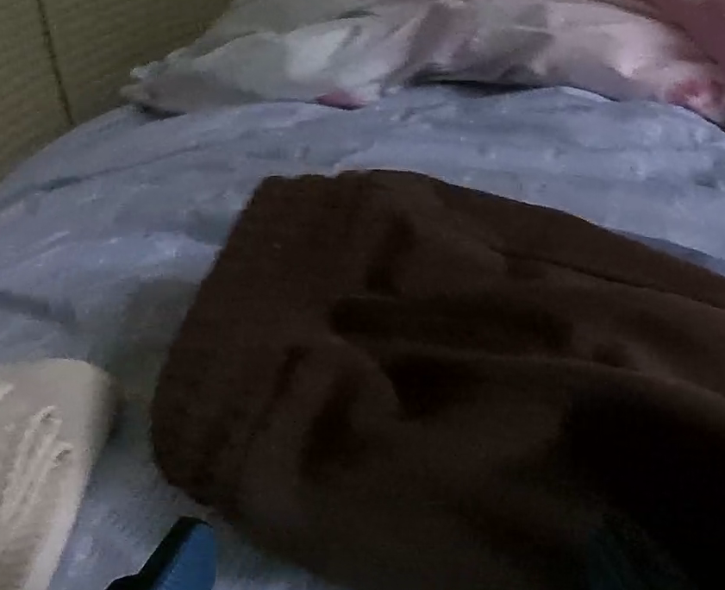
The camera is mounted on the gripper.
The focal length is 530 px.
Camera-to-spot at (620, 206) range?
Approx. 0.335 m.
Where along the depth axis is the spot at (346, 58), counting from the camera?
Approx. 0.569 m.
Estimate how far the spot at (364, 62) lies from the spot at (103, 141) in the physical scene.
Approx. 0.353 m.
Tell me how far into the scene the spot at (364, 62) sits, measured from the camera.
Approx. 0.566 m.
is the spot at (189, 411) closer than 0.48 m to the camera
Yes.
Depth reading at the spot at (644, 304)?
Approx. 0.215 m.
